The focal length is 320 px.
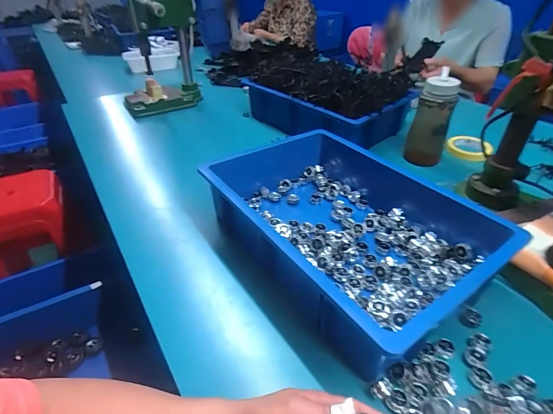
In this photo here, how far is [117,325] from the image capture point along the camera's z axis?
0.73 metres

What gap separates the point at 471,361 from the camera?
0.41 metres

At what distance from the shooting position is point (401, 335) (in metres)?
0.33

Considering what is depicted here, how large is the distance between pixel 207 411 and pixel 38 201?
4.426 feet

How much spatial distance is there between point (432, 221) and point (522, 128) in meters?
0.22

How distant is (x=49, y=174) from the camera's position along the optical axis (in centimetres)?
156.0

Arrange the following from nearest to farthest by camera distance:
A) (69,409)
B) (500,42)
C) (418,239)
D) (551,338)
1. (69,409)
2. (551,338)
3. (418,239)
4. (500,42)

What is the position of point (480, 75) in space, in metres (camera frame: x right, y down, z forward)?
(0.887, -0.571, 1.402)

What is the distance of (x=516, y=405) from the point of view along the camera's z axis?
35.0cm

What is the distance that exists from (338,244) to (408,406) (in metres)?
0.24

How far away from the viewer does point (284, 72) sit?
104.3cm

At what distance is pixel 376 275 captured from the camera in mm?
503

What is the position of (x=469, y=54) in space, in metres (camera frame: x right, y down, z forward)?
(0.903, -0.716, 1.512)

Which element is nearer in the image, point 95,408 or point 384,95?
point 95,408

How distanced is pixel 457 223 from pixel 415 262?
0.324ft

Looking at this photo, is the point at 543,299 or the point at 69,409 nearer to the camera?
the point at 69,409

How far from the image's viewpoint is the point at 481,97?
4.848 feet

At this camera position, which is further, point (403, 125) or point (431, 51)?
point (431, 51)

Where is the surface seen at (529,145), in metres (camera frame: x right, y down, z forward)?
(0.756, -0.185, 0.964)

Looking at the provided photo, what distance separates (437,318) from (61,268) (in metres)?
1.34

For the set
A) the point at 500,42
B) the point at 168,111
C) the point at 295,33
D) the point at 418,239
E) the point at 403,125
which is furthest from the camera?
the point at 295,33

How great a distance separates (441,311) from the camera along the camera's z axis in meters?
0.35

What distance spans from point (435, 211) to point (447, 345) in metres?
0.24
